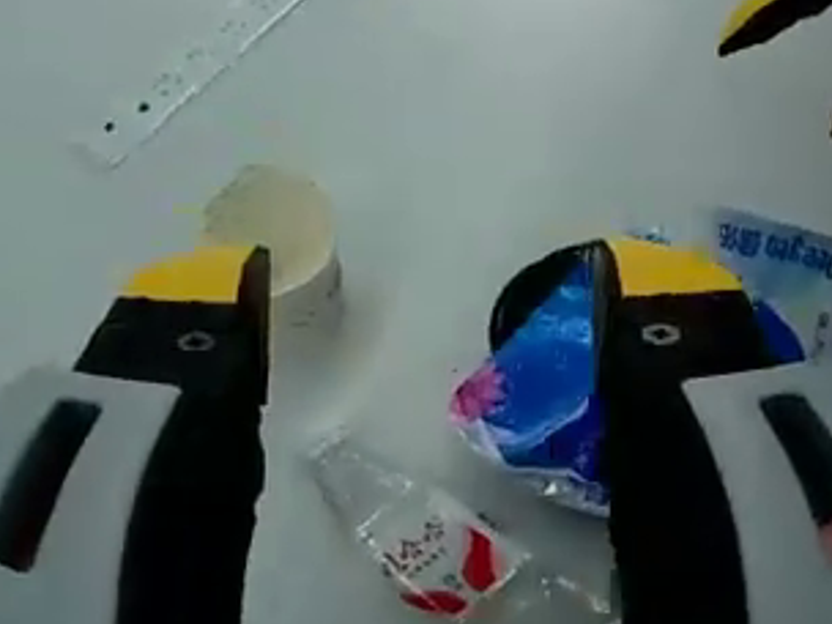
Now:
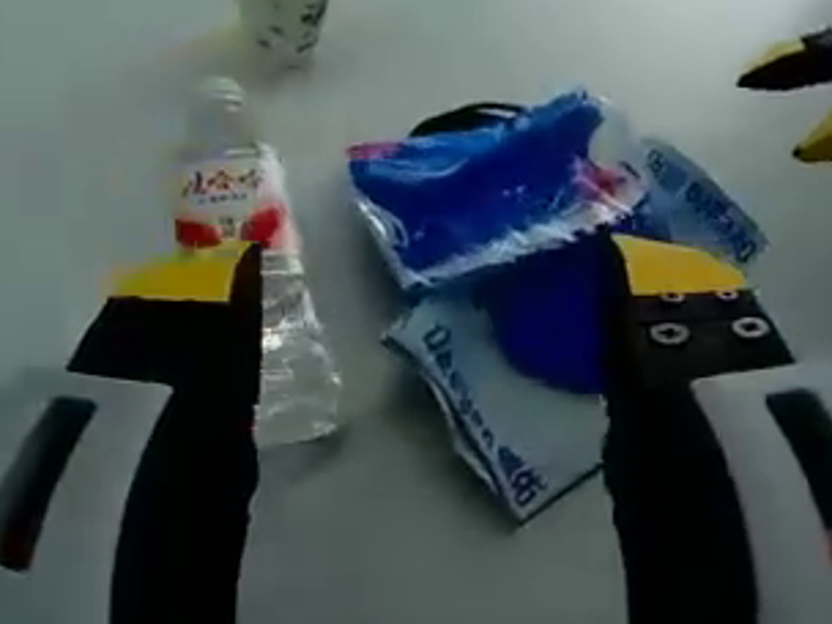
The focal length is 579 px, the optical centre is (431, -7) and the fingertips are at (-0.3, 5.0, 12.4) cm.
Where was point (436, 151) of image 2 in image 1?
[530, 364]
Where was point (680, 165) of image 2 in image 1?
[753, 227]
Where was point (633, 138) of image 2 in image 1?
[688, 208]
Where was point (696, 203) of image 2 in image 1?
[778, 254]
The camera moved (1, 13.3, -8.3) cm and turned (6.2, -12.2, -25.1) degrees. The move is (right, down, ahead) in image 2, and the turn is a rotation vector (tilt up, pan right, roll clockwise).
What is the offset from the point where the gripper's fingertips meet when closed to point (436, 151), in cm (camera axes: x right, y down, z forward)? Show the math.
Same point in image 1: (530, 364)
Lens distortion: too large to triangulate
Depth ≈ 26.5 cm
Right of the camera ≈ 0.2 cm
Down from the camera ≈ 7.4 cm
Offset = (right, down, depth) - fingertips = (0.2, 7.4, 26.5) - (-0.3, 5.0, 12.4) = (0.5, 2.4, 14.1) cm
Between the fingers? no
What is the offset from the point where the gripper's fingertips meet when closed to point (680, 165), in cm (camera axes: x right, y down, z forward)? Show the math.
Same point in image 1: (753, 227)
Lens distortion: too large to triangulate
Depth ≈ 30.1 cm
Right of the camera ≈ 14.3 cm
Down from the camera ≈ 9.9 cm
Offset = (right, down, depth) - fingertips = (14.3, 9.9, 30.1) - (-0.3, 5.0, 12.4) = (14.6, 4.9, 17.7) cm
Between the fingers? no
